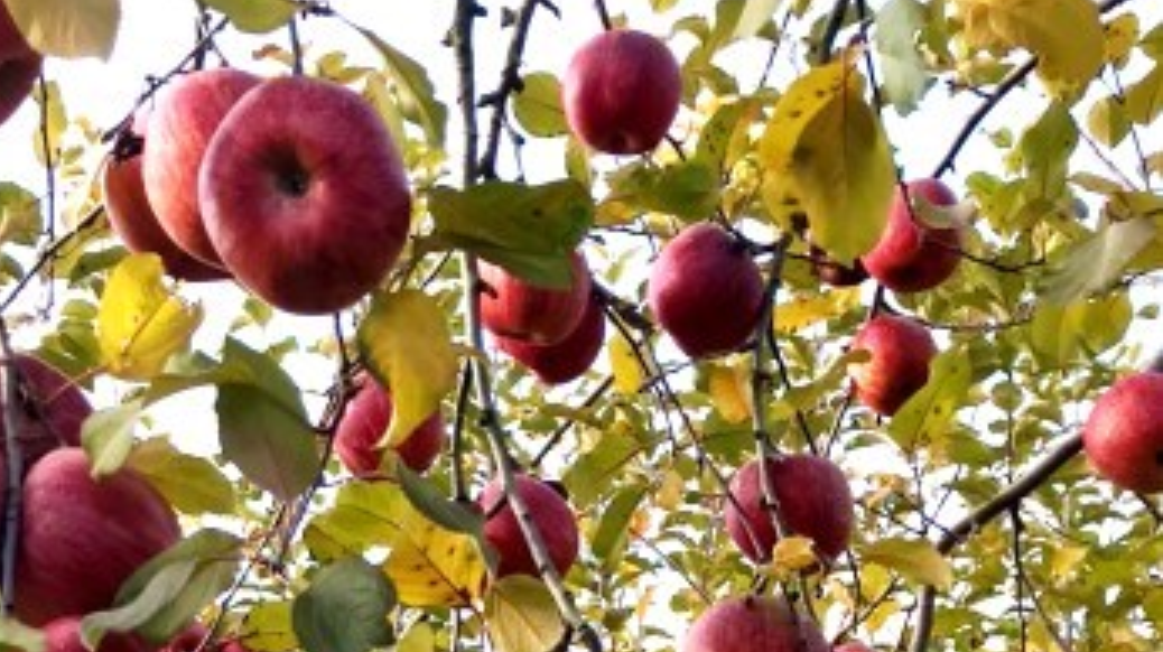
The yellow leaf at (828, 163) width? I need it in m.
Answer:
0.05
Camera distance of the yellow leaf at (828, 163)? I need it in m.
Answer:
0.94
